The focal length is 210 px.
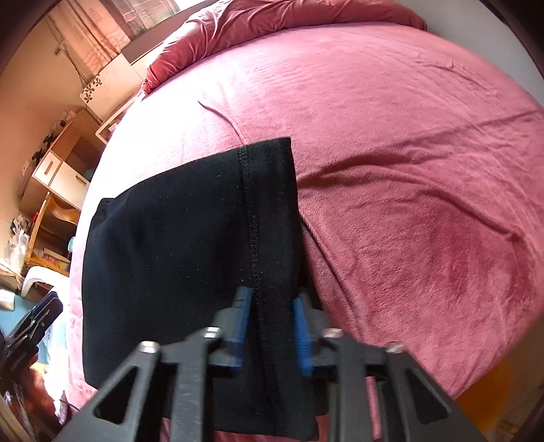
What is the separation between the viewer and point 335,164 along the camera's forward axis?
197 mm

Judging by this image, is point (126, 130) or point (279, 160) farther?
point (126, 130)

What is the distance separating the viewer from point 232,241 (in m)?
0.136

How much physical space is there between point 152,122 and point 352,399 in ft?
2.079

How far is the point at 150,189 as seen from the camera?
160 mm

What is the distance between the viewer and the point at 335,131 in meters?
0.215

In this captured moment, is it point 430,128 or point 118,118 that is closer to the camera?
point 430,128

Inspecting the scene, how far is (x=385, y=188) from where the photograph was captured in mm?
176

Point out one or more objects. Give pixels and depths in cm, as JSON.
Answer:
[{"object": "pink bedspread", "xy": [408, 136], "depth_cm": 18.4}, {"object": "black pants", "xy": [190, 252], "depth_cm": 14.0}]

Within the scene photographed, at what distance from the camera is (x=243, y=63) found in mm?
435

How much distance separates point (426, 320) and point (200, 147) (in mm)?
345

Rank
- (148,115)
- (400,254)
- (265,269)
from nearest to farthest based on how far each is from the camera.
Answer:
(265,269) → (400,254) → (148,115)

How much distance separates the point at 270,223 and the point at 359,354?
9.3 centimetres

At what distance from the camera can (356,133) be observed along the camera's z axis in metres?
0.205

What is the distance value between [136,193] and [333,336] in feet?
0.629

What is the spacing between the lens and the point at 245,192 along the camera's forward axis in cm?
13.7

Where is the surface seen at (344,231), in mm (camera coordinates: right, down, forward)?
(66, -5, 175)

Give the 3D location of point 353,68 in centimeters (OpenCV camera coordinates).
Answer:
(15.7, -31.7, 27.6)
